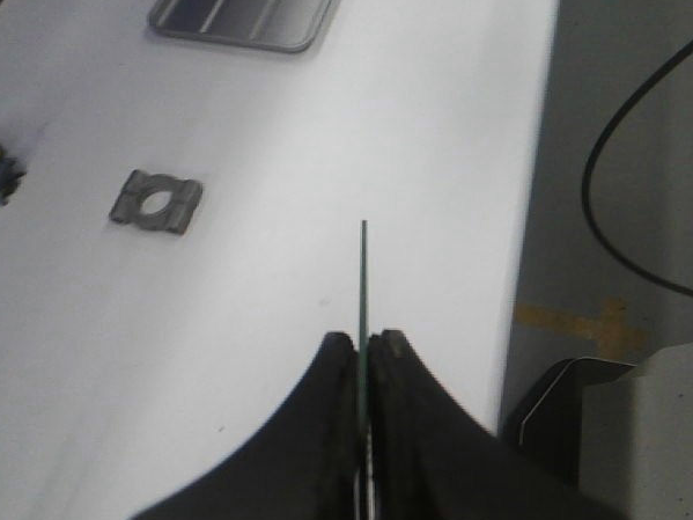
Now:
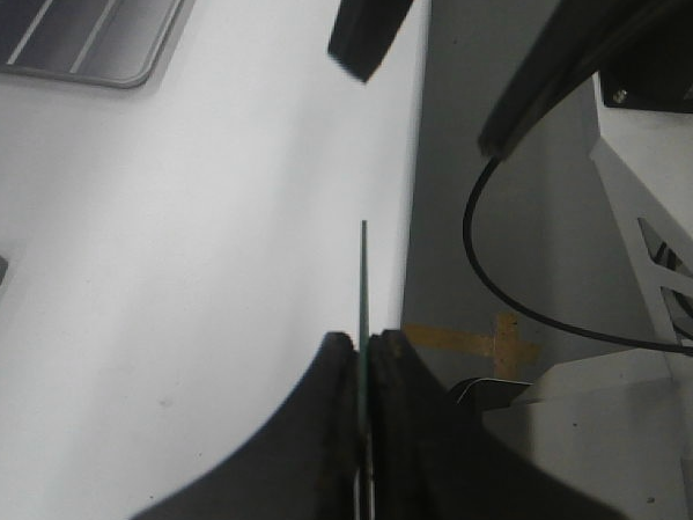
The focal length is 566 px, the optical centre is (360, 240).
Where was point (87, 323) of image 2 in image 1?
[264, 237]
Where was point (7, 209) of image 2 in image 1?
[202, 147]
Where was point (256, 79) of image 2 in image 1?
[400, 45]
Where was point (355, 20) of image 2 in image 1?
moved
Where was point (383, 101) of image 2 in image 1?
[514, 65]
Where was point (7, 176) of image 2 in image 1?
[202, 121]
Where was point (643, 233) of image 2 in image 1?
out of view
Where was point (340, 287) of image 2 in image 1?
[469, 223]
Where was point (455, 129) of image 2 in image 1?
[571, 110]
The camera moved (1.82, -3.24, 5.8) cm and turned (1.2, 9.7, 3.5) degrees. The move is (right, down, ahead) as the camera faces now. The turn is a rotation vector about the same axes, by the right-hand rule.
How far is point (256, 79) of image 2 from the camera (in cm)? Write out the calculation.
Match in image 1: (400, 45)
Lens distortion: small
Corrected for the turn = (400, 45) rotated by (-1.2, -9.7, -3.5) degrees = (292, 58)
Disparity in x = 292 - 256 = 36 px
Pixels from centre = 292 - 360 = -68 px
Depth = (focal length * move right - pixels from centre * move ahead) / disparity = (566 * 1.82 - (-68) * 5.8) / 36 = (1030.12 - (-394.4)) / 36 = 1424.52 / 36 = 39.6 cm
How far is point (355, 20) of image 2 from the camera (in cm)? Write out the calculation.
Match in image 1: it moved, so can't triangulate
Depth ≈ 14.3 cm
